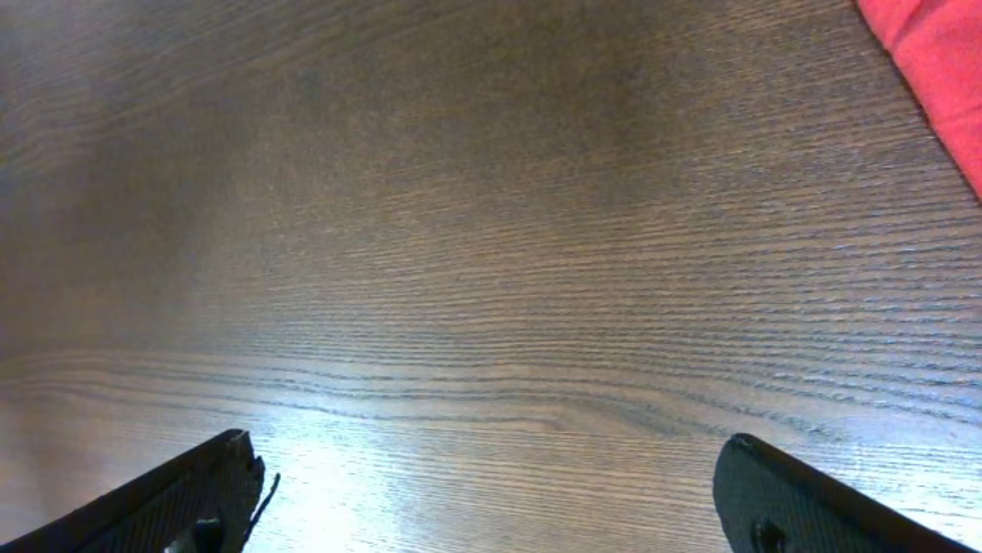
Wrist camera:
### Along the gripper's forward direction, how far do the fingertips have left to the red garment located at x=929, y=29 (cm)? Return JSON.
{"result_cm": 7.8}

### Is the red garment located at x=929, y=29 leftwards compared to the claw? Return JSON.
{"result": false}

